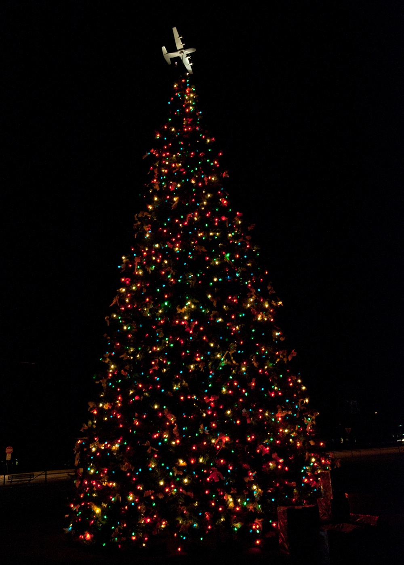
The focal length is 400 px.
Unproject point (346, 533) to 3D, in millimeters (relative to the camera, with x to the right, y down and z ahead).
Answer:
(1449, 2523, 3990)

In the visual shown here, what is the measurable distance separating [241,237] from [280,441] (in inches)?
114

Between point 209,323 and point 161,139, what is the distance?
10.6 ft

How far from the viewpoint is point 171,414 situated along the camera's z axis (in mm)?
5078

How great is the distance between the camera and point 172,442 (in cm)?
496

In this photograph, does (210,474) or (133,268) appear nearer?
(210,474)

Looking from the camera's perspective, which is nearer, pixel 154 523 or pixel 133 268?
pixel 154 523

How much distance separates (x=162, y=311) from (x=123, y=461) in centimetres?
199

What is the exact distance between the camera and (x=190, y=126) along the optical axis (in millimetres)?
6473

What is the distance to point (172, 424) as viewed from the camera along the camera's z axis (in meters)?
5.04

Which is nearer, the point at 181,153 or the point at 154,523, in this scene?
the point at 154,523

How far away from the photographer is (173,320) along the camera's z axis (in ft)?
18.2

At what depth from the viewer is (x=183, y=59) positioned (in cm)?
698

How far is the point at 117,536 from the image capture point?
4902mm

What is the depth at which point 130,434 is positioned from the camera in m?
5.14

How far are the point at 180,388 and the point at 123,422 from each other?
859mm

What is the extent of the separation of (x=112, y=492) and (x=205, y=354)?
6.71 feet

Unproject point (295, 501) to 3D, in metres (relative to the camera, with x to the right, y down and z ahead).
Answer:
(1.21, 2.83, 5.12)

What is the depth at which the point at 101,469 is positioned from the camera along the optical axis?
16.6 ft

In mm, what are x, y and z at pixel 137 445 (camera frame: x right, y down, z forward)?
(-826, 2094, 5098)

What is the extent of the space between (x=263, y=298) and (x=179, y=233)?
1.57 meters
